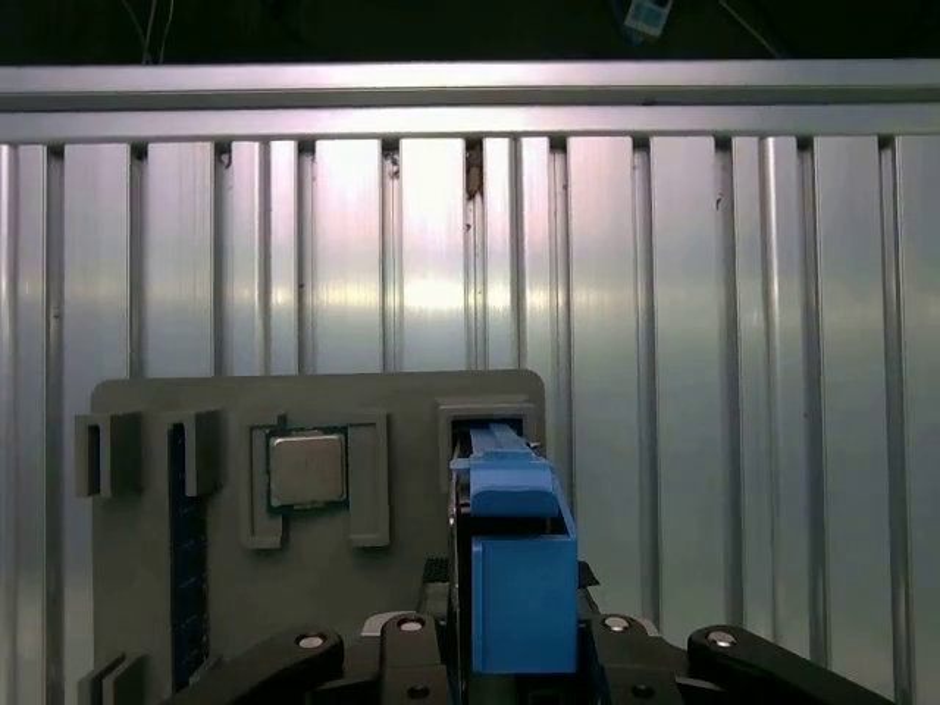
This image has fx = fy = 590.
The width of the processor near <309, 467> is 1.3 inches.
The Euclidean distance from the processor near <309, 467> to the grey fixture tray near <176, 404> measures 2.7 inches.
